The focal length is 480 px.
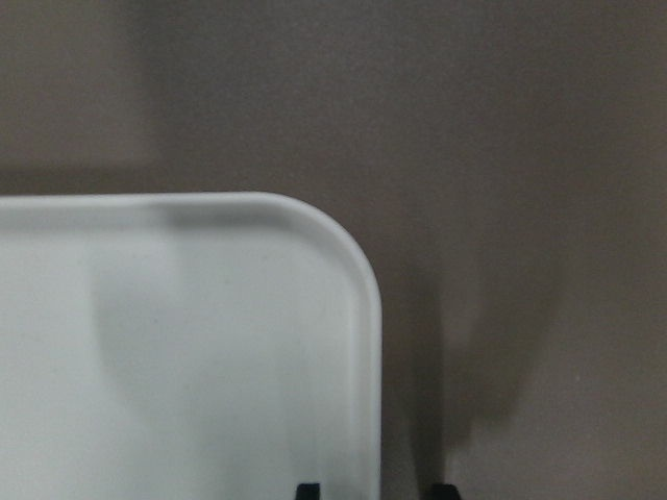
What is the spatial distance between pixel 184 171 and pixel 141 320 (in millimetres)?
47

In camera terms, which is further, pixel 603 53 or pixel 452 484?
pixel 452 484

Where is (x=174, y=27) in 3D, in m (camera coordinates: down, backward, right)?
(-0.062, -0.135, -0.045)

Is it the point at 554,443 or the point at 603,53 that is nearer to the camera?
the point at 603,53

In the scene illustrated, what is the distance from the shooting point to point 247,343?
14.6 cm

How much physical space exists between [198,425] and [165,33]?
116mm

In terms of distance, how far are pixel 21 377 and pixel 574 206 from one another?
0.175 m

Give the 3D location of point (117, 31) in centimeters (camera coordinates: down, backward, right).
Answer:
(-6.1, -13.5, -6.1)

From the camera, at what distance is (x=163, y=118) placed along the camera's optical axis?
5.46 inches

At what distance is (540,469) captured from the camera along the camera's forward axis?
15.9 cm

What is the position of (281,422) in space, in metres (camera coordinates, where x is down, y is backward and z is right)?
(0.054, -0.150, -0.016)

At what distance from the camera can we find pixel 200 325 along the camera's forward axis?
145 mm

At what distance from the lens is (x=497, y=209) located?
0.475 feet

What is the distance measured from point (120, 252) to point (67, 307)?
0.078ft

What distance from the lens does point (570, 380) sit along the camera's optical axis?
0.154m

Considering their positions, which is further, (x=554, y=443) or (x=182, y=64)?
(x=554, y=443)

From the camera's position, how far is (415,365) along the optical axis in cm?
15.2

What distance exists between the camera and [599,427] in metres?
0.157

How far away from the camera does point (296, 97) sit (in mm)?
138

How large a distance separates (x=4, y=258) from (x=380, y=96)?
12.0 cm

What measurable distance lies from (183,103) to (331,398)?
0.323ft
